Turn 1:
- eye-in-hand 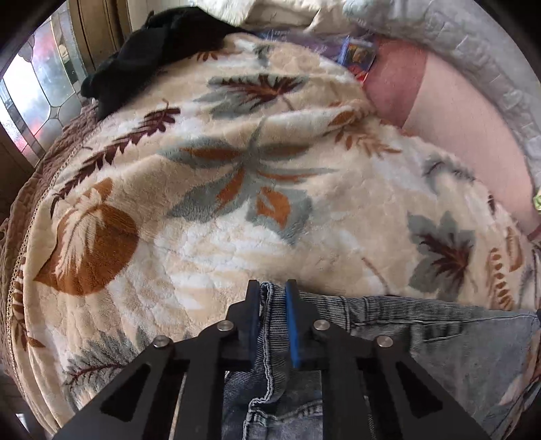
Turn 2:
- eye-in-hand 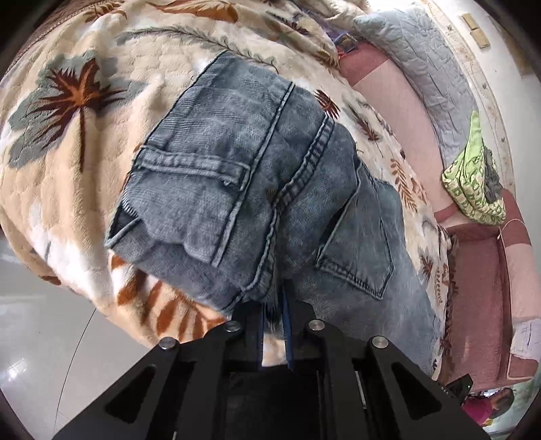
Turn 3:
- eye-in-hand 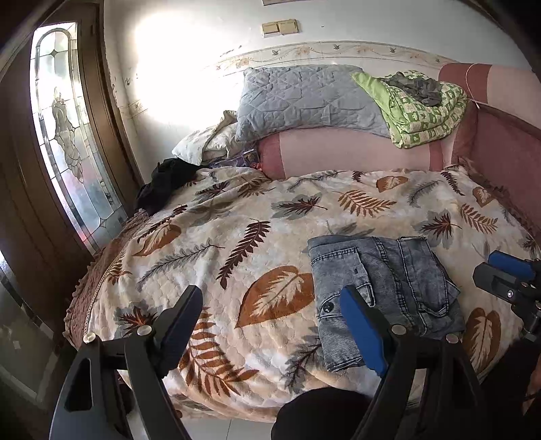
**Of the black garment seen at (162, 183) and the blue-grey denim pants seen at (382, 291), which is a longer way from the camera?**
The black garment

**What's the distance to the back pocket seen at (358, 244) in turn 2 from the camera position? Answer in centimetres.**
16.1 cm

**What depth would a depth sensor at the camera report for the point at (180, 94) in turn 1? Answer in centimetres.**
23.7 cm

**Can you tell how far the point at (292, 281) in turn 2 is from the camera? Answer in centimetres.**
11.6 cm

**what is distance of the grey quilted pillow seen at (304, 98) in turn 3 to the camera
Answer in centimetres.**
64.1 cm

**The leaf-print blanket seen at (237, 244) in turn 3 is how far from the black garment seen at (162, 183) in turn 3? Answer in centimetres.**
50.8 cm

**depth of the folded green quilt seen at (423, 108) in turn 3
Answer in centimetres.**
47.4 cm

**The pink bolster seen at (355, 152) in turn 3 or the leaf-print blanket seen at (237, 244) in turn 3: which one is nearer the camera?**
The leaf-print blanket

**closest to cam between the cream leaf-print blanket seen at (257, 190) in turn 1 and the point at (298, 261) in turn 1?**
The point at (298, 261) in turn 1

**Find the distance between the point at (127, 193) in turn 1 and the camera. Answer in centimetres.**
14.2 cm

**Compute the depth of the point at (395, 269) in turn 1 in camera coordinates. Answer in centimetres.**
17.2 cm

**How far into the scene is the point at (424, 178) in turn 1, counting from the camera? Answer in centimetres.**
23.4 cm

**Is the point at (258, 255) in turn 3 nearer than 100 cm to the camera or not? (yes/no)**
Yes

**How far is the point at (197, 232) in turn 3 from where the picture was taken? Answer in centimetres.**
52.9 cm

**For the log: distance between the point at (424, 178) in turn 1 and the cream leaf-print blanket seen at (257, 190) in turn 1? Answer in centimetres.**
24.5 cm

